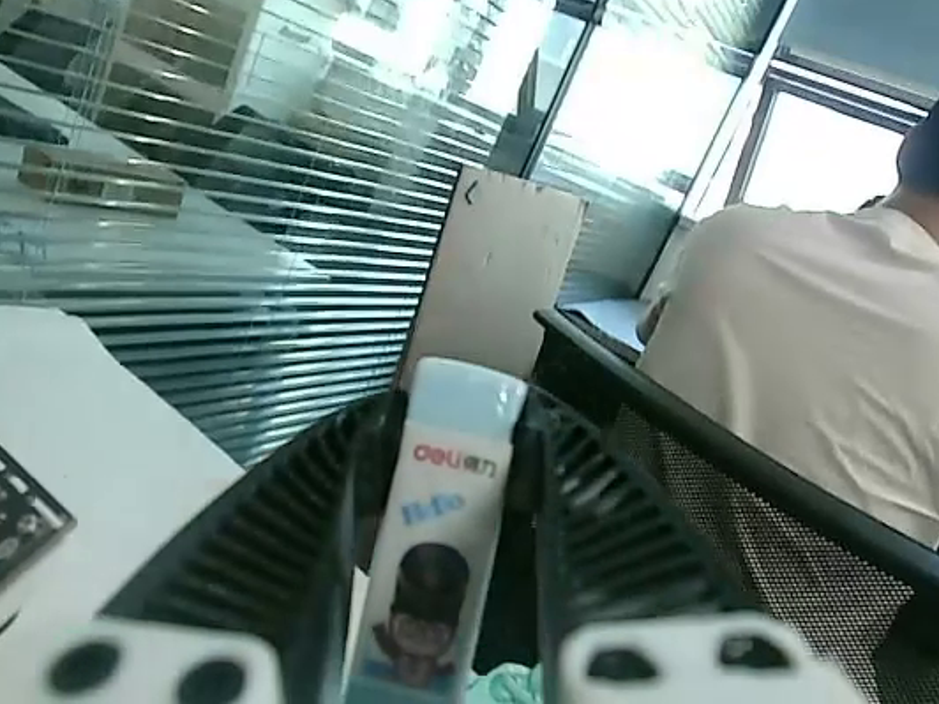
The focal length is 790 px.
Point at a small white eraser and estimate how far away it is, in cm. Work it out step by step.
Pixel: (445, 512)
Endpoints: (381, 527), (495, 550)
Size in pixels = sqrt((495 - 381)^2 + (550 - 527)^2) = 116 px
Actual size ≈ 1.8 cm
Depth = focal length * actual size / size in pixels = 790 * 1.8 / 116 = 12.3 cm
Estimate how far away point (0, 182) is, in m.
0.686
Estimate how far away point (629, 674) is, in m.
0.074
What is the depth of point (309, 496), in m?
0.106
